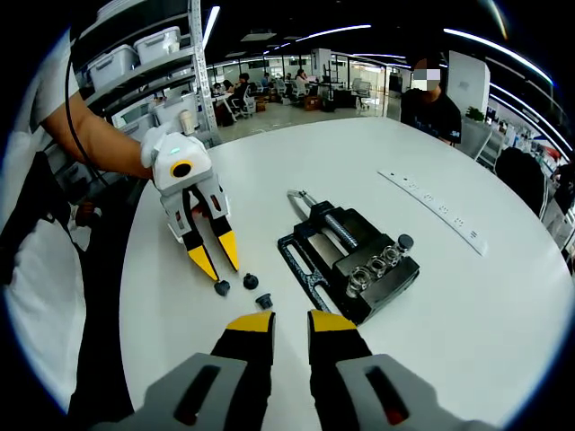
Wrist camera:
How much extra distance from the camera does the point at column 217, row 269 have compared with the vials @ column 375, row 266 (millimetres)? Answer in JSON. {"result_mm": 66}
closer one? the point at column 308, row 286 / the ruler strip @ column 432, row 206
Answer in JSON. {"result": "point at column 308, row 286"}
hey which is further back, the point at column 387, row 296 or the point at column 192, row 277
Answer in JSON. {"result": "point at column 192, row 277"}
